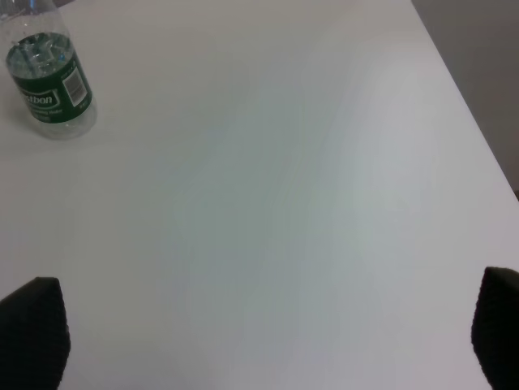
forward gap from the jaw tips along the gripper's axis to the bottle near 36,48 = 311 mm
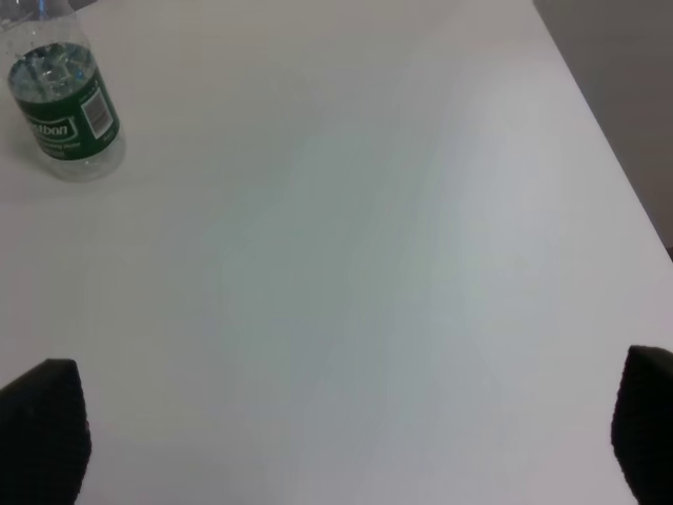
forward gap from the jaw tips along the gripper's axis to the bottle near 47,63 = 311 mm
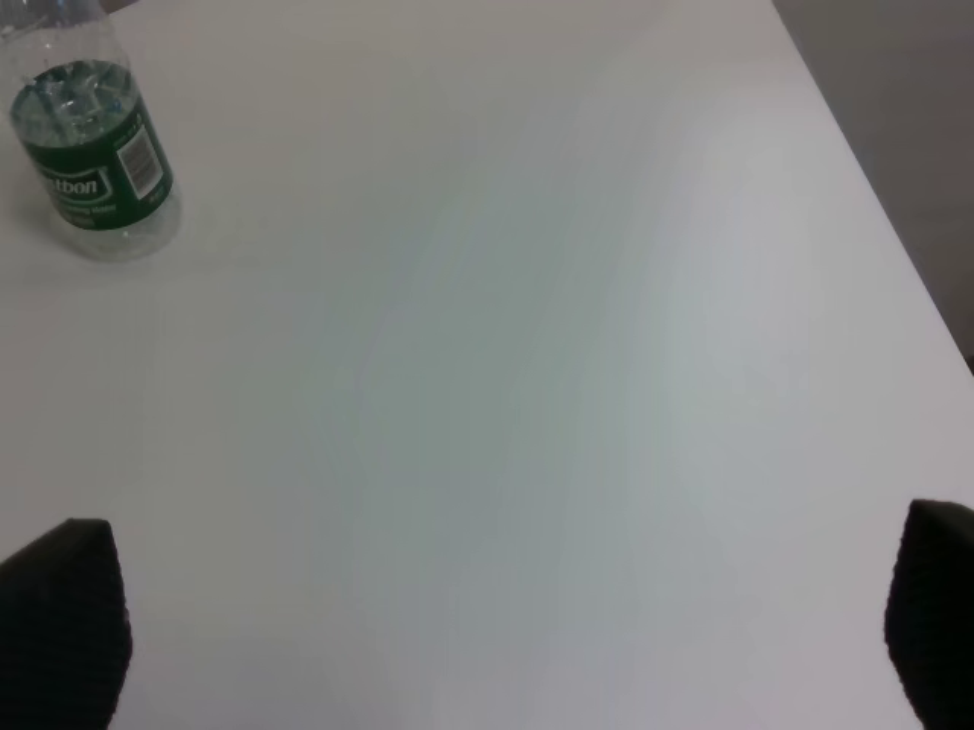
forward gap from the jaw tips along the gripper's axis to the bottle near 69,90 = 311 mm
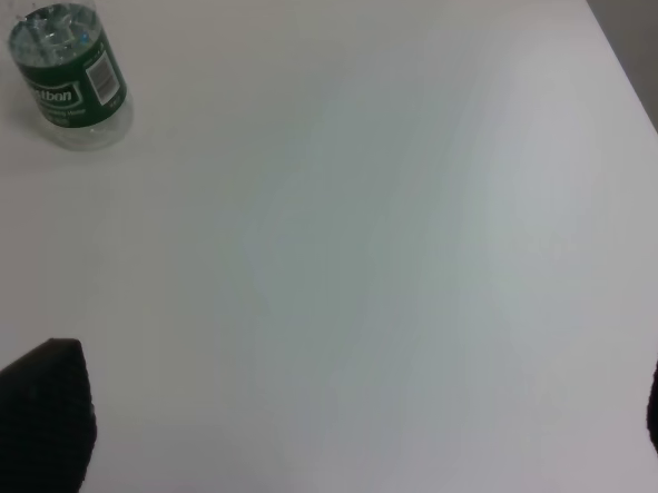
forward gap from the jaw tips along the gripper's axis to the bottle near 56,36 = 312 mm
